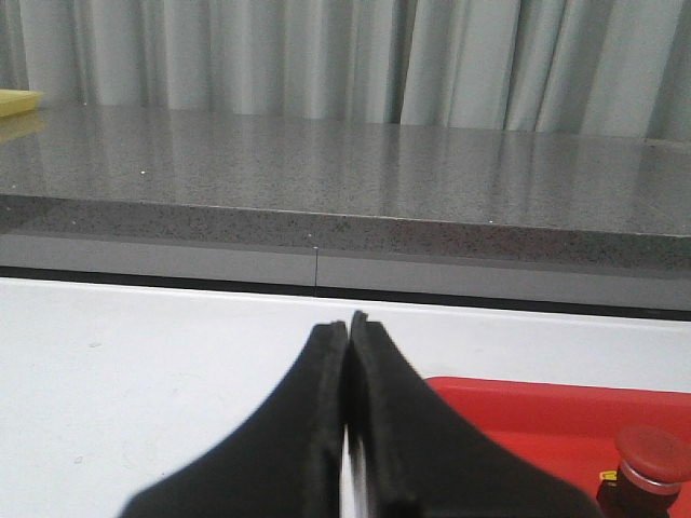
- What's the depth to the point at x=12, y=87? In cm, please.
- ~117.9 centimetres
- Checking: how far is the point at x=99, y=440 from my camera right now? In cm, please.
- ~36.7 centimetres
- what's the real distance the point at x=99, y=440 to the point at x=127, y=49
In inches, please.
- ~39.0 inches
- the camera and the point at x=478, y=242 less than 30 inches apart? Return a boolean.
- True
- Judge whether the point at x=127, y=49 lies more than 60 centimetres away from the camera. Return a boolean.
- True
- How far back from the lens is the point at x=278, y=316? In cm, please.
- ~53.4 centimetres
